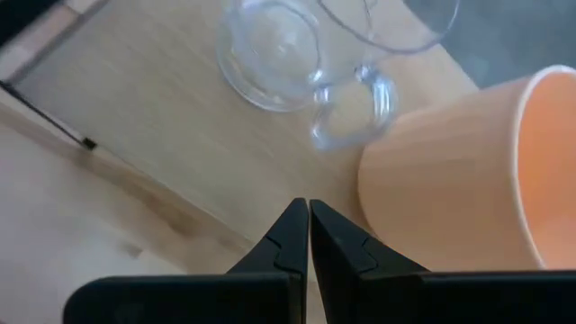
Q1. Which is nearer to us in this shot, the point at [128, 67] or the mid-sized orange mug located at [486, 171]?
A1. the mid-sized orange mug located at [486, 171]

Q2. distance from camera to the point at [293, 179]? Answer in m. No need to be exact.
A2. ~0.16m

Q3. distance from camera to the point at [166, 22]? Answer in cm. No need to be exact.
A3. ~14cm

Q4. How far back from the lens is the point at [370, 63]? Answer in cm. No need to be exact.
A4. ~19cm

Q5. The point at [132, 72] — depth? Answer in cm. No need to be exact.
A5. ~13cm

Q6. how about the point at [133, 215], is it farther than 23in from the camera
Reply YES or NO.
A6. NO

